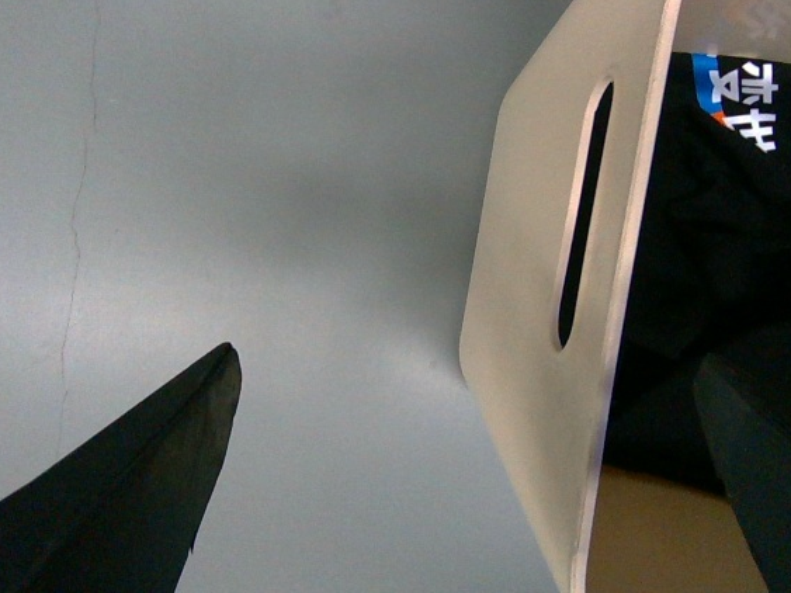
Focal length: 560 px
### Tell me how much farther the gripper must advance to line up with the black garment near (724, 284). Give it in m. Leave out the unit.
0.183

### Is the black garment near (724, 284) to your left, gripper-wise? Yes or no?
no

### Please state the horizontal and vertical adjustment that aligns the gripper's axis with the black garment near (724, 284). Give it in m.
right: 0.163, then down: 0.098

